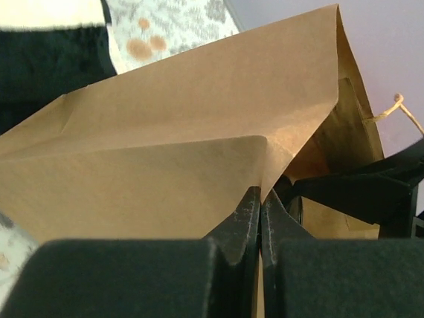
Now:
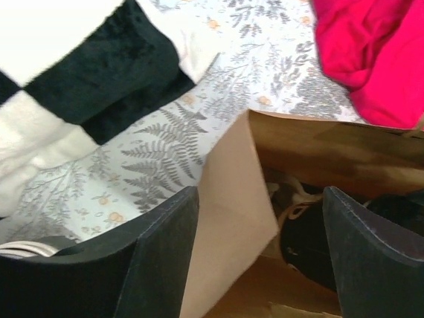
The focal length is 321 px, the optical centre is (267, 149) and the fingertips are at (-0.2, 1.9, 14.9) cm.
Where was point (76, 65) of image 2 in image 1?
[29, 43]
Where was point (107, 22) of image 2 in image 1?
[79, 30]
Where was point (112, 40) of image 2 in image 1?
[74, 44]
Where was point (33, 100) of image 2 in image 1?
out of view
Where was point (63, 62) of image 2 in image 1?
[20, 34]
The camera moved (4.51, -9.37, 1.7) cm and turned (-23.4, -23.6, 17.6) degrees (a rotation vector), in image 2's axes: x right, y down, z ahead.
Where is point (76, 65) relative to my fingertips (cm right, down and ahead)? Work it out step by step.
Match in image 1: (29, 43)
Lens distortion: small
With the camera's turn undone = (29, 43) rotated by (23.4, 23.6, -17.6) degrees = (132, -26)
Shift in y = -26 - 65 = -91 px
Pixels from centre = -26 - 149 = -175 px
Depth = (focal length * move down - pixels from centre * move ahead) / shift = (321 * (-9.37) - (-175) * 1.7) / (-91) = (-3007.77 - (-297.5)) / (-91) = -2710.27 / (-91) = 29.8 cm
Right of the camera: about -17.9 cm
Down from the camera: about -7.8 cm
Offset = (right, down, depth) - fingertips = (-17.9, -7.8, 29.8) - (-0.2, 1.9, 14.9) = (-17.7, -9.7, 14.9) cm
If I closed now, would that point be between the fingertips? no
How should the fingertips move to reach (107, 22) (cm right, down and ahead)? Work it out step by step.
Match in image 1: (79, 30)
Lens distortion: small
With the camera's turn undone = (79, 30) rotated by (23.4, 23.6, -17.6) degrees = (161, -62)
Shift in y = -62 - 22 = -84 px
Pixels from centre = -62 - 149 = -211 px
Depth = (focal length * move down - pixels from centre * move ahead) / shift = (321 * (-9.37) - (-211) * 1.7) / (-84) = (-3007.77 - (-358.7)) / (-84) = -2649.07 / (-84) = 31.5 cm
Right of the camera: about -15.9 cm
Down from the camera: about -12.6 cm
Offset = (right, down, depth) - fingertips = (-15.9, -12.6, 31.5) - (-0.2, 1.9, 14.9) = (-15.7, -14.5, 16.6) cm
If I closed now, would that point be between the fingertips? no
